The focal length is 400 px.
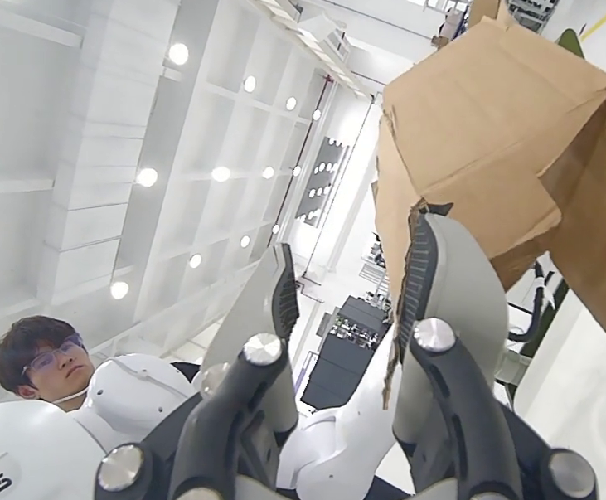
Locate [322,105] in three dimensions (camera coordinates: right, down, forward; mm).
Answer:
(303, -2685, 7401)

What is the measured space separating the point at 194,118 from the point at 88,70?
59.03 inches

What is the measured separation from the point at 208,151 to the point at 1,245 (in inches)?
102.79

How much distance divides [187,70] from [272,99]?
77.20 inches

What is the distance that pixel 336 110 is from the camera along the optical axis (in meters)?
7.275

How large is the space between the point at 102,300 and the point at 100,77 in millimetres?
2505

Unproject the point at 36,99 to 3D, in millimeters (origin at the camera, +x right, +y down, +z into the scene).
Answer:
(-2334, -1321, 3709)

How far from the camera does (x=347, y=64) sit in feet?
23.106

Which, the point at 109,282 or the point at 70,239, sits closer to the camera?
the point at 70,239

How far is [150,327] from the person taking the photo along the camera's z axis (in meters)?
5.694

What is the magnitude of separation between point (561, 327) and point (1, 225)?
14.997ft

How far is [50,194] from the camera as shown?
4.206m

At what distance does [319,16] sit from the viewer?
5.671 meters

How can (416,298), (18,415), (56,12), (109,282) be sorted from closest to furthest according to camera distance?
(416,298) → (18,415) → (56,12) → (109,282)

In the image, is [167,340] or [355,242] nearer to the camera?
[167,340]

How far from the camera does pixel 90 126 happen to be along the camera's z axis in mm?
4009

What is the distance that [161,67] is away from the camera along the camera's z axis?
14.319 ft

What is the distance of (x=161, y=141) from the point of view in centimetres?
494.4

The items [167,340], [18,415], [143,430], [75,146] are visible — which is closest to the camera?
[18,415]

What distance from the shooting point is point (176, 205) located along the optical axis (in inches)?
215.15

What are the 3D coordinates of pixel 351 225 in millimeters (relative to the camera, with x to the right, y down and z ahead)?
(773, -413, 6808)

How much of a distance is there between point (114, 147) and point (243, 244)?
3.037m

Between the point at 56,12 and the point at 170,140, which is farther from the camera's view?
the point at 170,140
